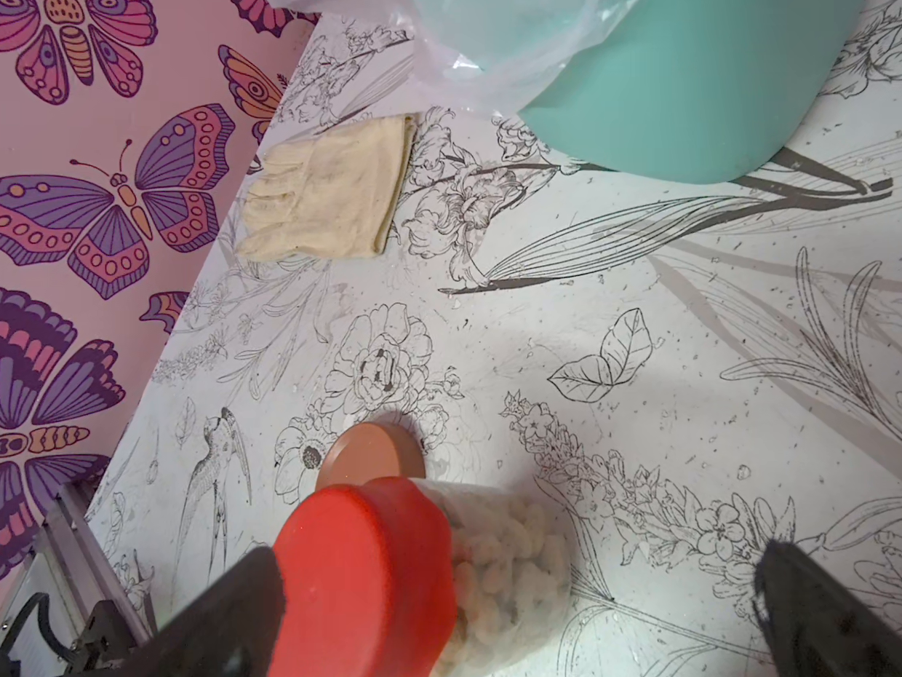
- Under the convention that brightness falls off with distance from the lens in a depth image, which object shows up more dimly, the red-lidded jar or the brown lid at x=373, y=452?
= the brown lid
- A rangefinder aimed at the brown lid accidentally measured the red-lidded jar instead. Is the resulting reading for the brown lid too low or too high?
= too low
